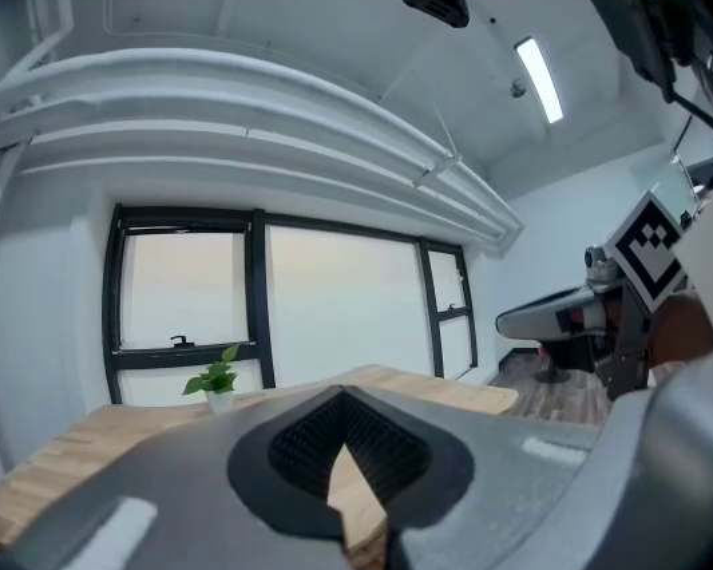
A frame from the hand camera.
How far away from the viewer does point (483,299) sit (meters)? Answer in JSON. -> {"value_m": 2.48}
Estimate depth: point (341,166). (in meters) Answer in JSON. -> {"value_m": 1.22}
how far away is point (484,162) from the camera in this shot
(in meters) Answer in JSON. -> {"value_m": 2.79}
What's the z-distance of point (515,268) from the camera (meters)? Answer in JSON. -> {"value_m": 2.78}
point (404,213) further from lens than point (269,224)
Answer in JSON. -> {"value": true}
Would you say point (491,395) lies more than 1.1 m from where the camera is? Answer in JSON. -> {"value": false}
